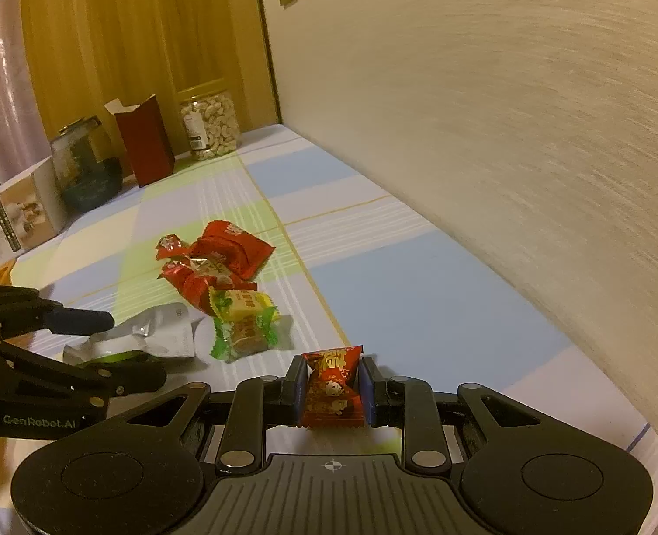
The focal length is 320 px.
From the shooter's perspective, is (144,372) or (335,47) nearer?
(144,372)

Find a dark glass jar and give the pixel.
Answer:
(82, 159)

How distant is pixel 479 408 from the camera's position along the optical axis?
0.234 ft

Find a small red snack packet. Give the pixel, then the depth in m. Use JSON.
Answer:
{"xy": [331, 386], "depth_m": 0.128}

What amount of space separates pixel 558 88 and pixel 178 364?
278 mm

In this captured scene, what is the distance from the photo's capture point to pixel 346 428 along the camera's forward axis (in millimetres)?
140

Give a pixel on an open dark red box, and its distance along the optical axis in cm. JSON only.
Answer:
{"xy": [143, 143], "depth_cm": 46.4}

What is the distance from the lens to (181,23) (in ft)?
1.52

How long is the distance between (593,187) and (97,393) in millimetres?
266

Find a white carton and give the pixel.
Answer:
(19, 218)

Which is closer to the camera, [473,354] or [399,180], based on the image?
[473,354]

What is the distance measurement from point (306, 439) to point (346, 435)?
0.02m

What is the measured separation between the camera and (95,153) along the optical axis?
448mm

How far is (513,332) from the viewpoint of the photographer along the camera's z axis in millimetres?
175

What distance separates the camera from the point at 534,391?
0.14 meters

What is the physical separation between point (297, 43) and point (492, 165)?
1.334 ft

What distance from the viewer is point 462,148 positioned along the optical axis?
0.712 ft

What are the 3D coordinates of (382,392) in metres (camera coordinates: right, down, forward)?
(0.017, 0.039, 0.096)

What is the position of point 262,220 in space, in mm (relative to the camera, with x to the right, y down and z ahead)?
(-68, -48, 328)

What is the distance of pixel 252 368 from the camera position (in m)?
0.18

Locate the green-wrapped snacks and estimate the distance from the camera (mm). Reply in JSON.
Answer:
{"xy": [244, 325], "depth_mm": 193}

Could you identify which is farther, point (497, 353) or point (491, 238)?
point (491, 238)
